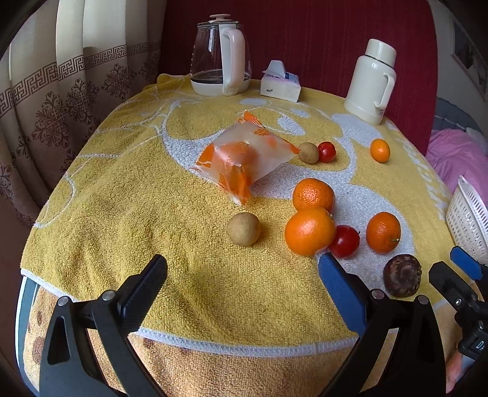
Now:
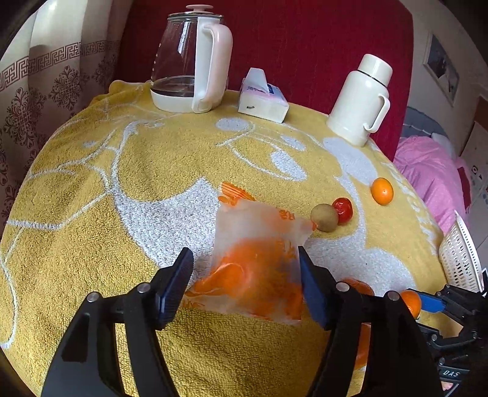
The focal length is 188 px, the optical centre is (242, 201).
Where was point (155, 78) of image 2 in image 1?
[193, 72]
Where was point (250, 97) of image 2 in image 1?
[269, 82]
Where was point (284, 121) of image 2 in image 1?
[299, 101]
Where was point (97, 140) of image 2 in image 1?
[151, 111]
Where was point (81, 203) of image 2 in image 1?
[139, 142]
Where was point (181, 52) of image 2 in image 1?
[211, 52]
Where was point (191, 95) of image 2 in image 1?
[221, 82]
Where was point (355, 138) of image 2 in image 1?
[368, 116]
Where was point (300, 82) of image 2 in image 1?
[328, 74]
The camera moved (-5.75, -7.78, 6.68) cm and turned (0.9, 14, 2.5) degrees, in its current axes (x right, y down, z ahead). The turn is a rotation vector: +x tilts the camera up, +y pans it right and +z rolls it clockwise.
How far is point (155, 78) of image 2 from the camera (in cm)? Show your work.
In image 1: (193, 72)
Lens distortion: too large to triangulate
Depth by eye: about 26.0 cm
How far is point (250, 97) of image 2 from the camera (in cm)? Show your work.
In image 1: (269, 82)
Lens distortion: too large to triangulate
Depth by eye: about 31.1 cm
